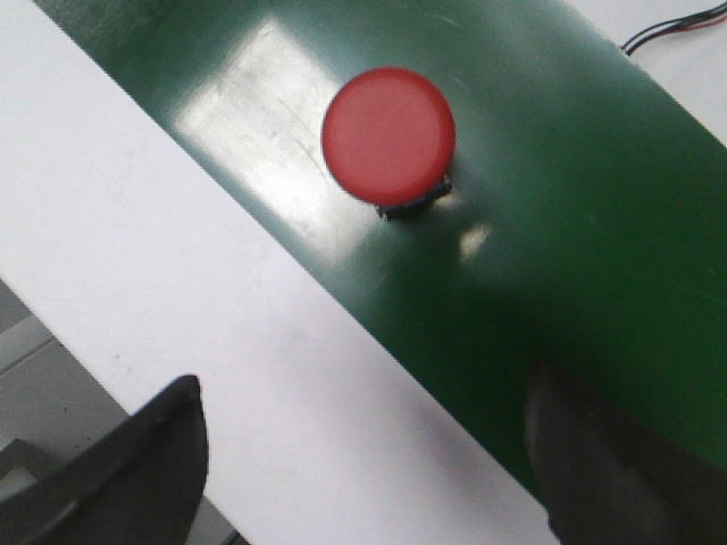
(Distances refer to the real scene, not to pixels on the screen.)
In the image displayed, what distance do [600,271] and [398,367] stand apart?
0.12 m

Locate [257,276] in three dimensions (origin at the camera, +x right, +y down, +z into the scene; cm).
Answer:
(-5.7, 0.9, 31.0)

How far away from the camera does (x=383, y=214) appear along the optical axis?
222mm

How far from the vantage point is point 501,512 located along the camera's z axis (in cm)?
30.1

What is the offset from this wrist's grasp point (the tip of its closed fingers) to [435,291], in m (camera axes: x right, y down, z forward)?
(0.028, -0.019, 0.113)

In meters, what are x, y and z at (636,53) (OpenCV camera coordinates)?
(0.136, -0.101, 0.277)

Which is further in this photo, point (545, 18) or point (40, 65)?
point (40, 65)

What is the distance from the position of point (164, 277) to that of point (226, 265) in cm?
3.7

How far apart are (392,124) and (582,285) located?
12.4 centimetres

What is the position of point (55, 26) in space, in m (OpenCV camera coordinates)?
(-0.171, -0.130, 0.315)

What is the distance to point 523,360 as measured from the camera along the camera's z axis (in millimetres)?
226

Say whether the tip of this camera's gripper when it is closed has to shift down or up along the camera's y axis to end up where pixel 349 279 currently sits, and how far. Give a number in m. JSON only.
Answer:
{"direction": "up", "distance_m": 0.023}

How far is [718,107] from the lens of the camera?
27.5cm

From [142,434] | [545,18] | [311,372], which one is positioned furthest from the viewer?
[311,372]

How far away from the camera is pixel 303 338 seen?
0.31 meters

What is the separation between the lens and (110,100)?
0.31 meters

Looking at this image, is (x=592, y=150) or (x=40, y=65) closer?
(x=592, y=150)

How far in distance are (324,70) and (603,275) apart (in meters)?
0.14

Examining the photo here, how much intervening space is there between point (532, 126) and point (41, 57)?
27.2 cm

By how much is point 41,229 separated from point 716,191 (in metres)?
0.34

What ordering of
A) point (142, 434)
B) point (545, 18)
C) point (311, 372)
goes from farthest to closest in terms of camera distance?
point (311, 372) → point (545, 18) → point (142, 434)

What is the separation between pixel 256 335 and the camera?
0.31m

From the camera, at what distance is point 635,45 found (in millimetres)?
259

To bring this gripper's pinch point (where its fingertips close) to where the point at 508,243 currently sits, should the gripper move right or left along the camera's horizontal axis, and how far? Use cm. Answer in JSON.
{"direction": "right", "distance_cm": 5.6}

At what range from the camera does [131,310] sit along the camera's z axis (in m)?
0.32

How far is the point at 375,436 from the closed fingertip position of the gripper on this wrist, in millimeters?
202

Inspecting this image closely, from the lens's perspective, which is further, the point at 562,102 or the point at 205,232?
the point at 205,232
